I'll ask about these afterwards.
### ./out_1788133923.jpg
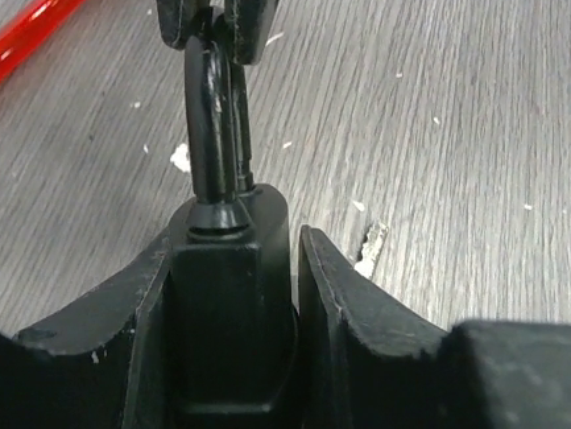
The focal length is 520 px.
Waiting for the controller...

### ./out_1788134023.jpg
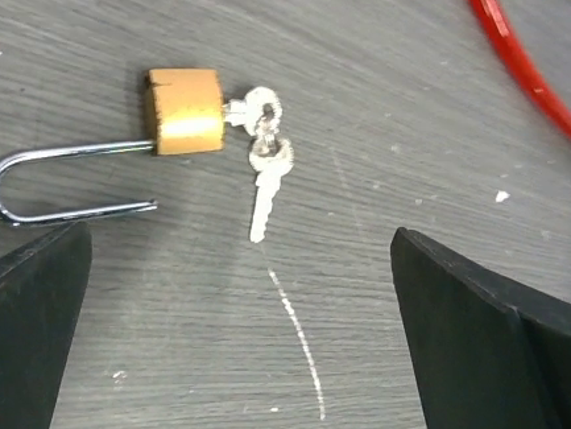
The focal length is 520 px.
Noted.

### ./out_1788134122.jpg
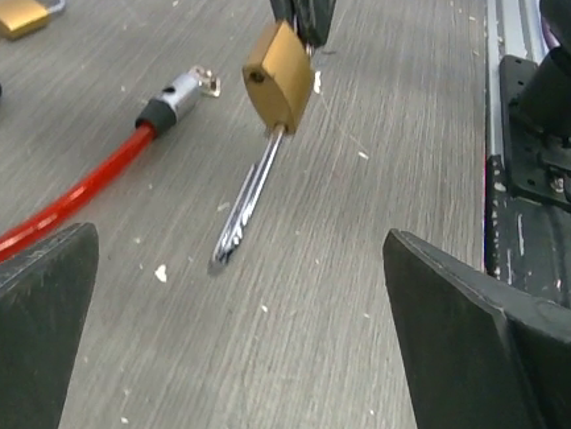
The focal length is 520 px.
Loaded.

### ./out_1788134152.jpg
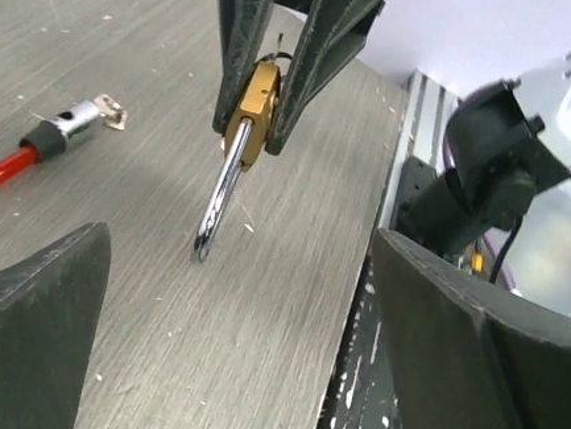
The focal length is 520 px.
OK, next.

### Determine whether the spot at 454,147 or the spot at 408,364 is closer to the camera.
spot at 408,364

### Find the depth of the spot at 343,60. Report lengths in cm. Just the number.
21.1

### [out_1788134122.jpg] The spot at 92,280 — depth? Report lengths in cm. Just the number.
14.4

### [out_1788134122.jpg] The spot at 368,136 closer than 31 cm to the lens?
No

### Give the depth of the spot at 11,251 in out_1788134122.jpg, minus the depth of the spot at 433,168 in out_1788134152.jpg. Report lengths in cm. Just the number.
-28.0

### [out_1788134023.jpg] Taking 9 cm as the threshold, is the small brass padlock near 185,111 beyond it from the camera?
Yes

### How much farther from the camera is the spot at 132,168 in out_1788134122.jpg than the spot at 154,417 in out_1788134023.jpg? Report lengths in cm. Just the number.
15.5

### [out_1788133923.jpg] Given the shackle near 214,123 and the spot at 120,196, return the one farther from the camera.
spot at 120,196

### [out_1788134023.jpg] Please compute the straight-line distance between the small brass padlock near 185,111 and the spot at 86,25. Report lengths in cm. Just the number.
4.3

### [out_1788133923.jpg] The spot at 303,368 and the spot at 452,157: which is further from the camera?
spot at 452,157

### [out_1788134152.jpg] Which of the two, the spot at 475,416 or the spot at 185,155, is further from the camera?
spot at 185,155

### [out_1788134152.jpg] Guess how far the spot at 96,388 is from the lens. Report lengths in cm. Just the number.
27.6

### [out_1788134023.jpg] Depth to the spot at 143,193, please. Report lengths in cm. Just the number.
18.1

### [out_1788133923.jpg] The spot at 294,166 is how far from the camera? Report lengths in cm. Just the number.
18.0

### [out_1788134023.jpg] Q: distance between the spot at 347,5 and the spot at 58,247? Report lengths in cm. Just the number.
17.6

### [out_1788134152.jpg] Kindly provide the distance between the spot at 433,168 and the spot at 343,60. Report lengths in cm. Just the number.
37.5

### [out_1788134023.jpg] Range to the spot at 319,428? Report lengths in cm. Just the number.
24.5

